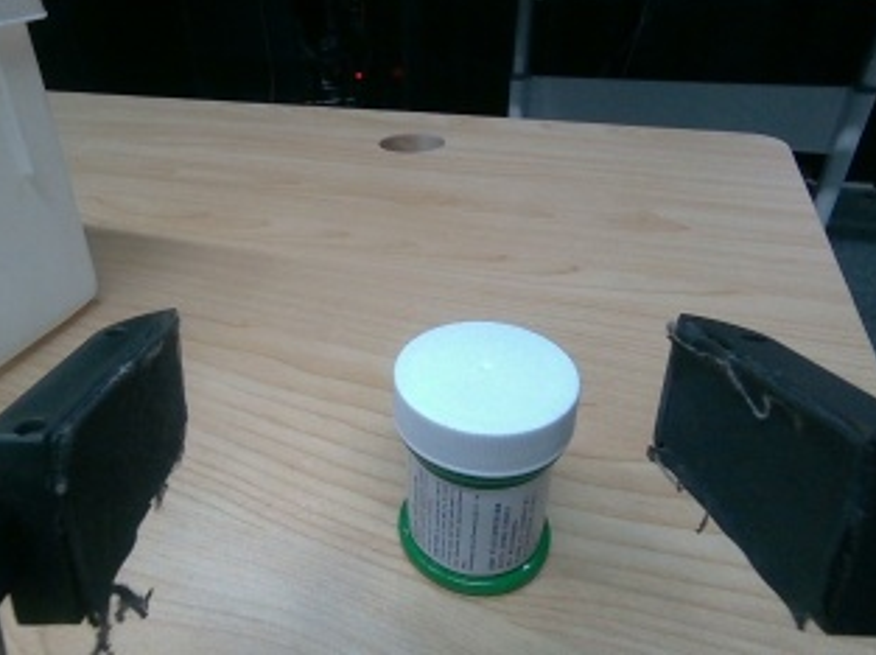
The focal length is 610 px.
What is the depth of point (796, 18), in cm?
150.6
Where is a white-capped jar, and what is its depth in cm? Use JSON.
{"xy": [485, 382], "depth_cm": 13.1}
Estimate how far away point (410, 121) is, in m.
0.508
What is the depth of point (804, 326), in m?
0.234
